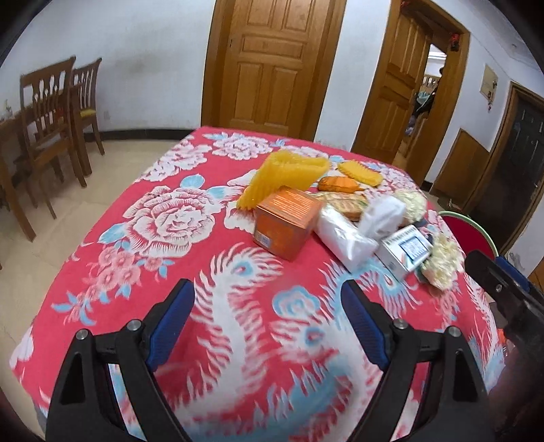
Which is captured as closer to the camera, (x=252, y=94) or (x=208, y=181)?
(x=208, y=181)

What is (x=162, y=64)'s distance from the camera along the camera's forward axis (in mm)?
1175

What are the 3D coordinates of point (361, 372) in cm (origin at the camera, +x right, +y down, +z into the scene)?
(6.9, 11.0, 11.7)

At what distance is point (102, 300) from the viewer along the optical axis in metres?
0.121

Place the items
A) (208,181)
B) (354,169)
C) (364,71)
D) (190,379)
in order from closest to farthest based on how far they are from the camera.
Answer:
(190,379) → (208,181) → (354,169) → (364,71)

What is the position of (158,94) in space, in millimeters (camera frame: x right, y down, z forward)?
(-961, -1132, 1361)

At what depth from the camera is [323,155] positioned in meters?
0.417

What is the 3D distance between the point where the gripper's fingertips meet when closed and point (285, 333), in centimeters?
4.6

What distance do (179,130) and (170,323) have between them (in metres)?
1.939

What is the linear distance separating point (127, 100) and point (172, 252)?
2077mm

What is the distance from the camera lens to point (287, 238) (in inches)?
6.90

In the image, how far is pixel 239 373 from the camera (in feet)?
0.361

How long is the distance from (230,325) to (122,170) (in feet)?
5.346

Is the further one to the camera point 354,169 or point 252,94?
point 252,94

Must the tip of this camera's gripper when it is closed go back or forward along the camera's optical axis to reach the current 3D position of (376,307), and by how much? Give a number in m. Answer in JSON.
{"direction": "back", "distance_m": 0.050}

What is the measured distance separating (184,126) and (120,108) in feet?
2.450

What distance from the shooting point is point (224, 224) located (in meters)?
0.213

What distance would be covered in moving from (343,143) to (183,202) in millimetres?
1757

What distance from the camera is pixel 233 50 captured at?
4.257 feet

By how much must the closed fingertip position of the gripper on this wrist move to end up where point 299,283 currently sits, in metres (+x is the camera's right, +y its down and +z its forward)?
(0.026, 0.015, 0.044)

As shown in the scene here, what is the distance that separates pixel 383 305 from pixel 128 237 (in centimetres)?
25.6

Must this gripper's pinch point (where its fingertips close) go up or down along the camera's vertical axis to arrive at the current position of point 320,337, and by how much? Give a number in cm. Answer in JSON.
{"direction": "down", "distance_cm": 5.0}

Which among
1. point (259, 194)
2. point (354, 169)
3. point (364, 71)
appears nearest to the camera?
point (259, 194)

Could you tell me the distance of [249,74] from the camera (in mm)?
1457

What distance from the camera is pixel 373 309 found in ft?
0.262

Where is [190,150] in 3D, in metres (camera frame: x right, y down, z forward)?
(-0.140, -0.133, 0.340)

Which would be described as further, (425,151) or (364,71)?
(425,151)
